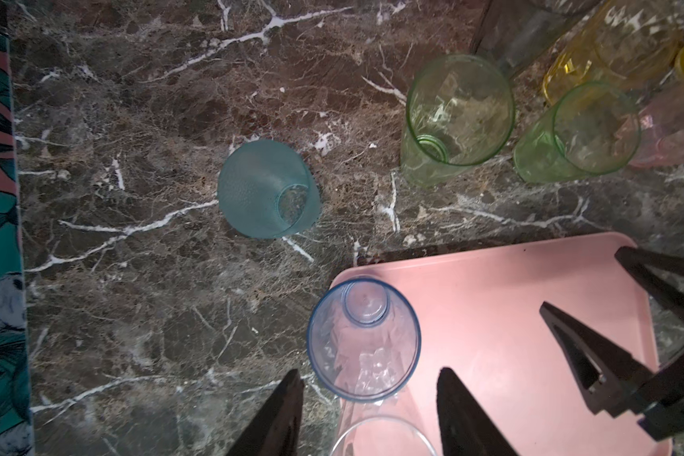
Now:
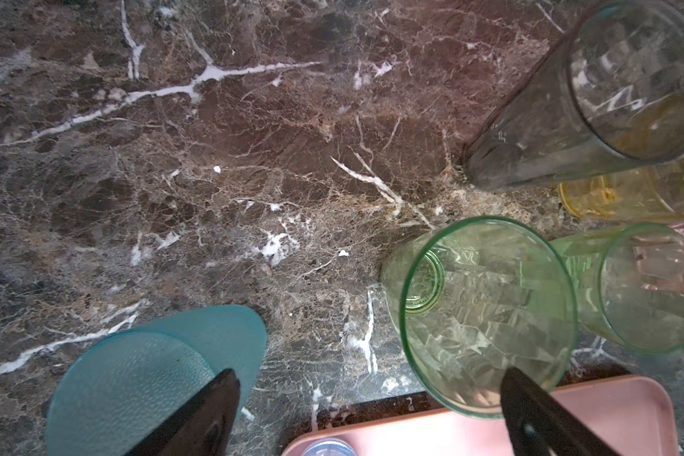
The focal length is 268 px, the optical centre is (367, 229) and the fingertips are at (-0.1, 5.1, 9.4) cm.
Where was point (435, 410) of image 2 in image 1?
[443, 253]
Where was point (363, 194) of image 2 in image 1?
[386, 102]
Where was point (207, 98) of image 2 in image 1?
[273, 40]
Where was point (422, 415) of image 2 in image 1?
[433, 255]
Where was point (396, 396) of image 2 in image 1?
[414, 248]
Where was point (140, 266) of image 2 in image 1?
[235, 157]
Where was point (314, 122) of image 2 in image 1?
[348, 51]
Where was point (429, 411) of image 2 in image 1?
[438, 254]
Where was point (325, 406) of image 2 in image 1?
[362, 254]
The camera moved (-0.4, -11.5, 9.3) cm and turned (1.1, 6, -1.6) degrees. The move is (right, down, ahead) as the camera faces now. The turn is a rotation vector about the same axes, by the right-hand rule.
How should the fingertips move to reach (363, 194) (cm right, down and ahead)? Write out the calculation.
In image 1: (386, 102)
Lens distortion: small, but non-square pixels can throw off triangulation
Estimated depth ≈ 25.8 cm
Right of the camera ≈ -0.3 cm
Down from the camera ≈ -3.2 cm
From the fingertips = (right, down, depth) − fingertips = (-0.3, -3.2, 25.8) − (-0.1, 5.1, 9.4) = (-0.2, -8.3, 16.4) cm
Would the fingertips close on that exact spot? no
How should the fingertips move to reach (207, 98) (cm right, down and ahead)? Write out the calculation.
In image 1: (273, 40)
Lens distortion: small, but non-square pixels can throw off triangulation
Estimated depth ≈ 24.9 cm
Right of the camera ≈ -14.8 cm
Down from the camera ≈ -11.4 cm
From the fingertips = (right, down, depth) − fingertips = (-14.8, -11.4, 24.9) − (-0.1, 5.1, 9.4) = (-14.7, -16.5, 15.5) cm
Would the fingertips close on that exact spot? no
